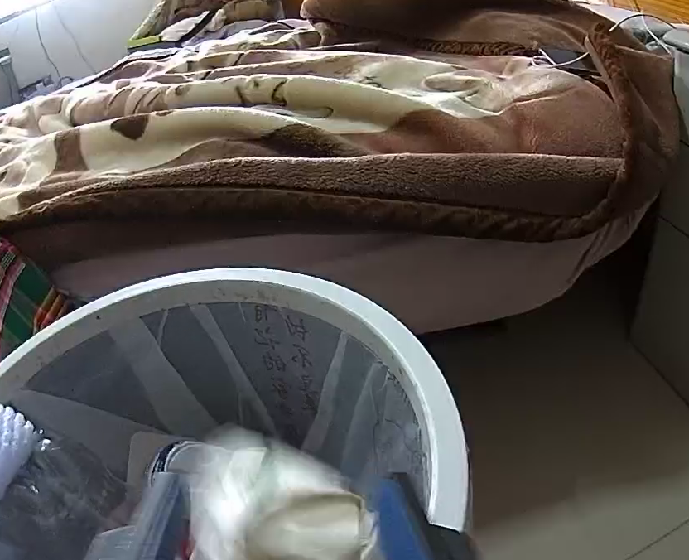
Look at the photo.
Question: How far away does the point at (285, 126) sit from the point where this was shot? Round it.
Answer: 0.59 meters

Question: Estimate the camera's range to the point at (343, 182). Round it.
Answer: 0.51 meters

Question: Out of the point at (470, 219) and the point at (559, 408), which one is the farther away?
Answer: the point at (559, 408)

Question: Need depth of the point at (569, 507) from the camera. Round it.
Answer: 0.63 meters

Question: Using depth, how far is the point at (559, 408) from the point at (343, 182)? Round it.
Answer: 0.54 meters

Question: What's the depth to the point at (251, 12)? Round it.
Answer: 2.21 meters

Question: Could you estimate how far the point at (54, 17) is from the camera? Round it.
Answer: 2.06 meters

